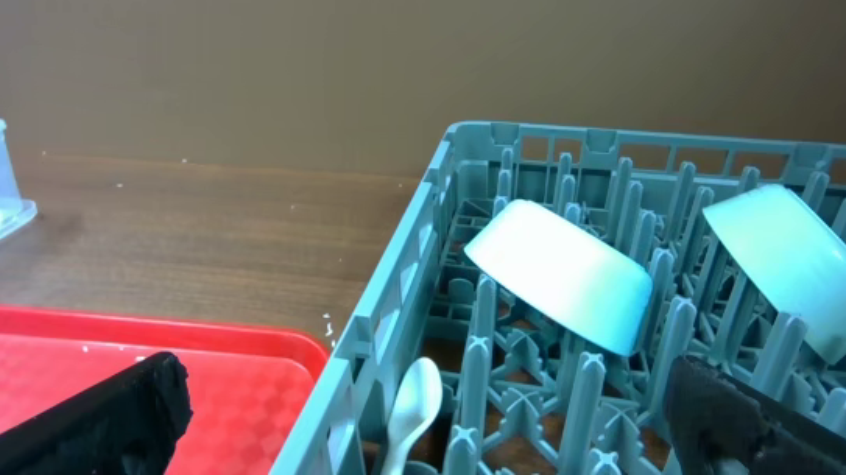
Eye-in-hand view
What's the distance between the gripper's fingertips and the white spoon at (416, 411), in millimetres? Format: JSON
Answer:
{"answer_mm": 198}
